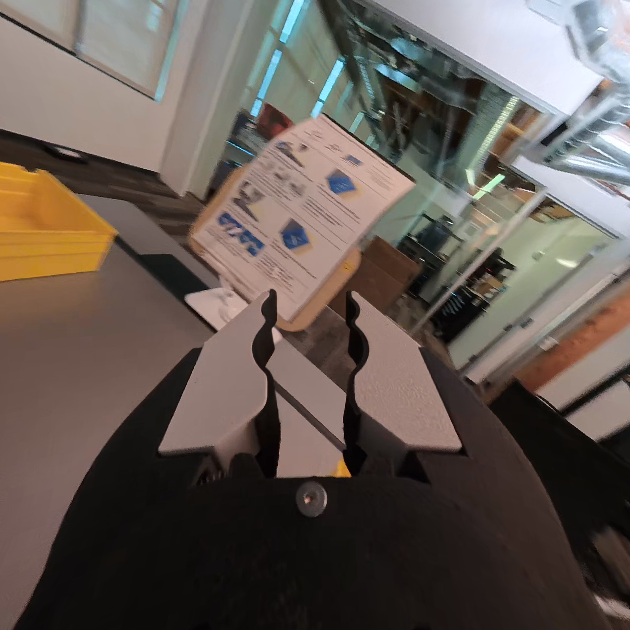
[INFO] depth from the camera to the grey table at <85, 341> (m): 0.42
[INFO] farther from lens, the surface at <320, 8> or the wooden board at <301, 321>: surface at <320, 8>
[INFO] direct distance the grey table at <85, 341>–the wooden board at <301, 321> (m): 0.36
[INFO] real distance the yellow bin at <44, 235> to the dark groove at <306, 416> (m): 0.56
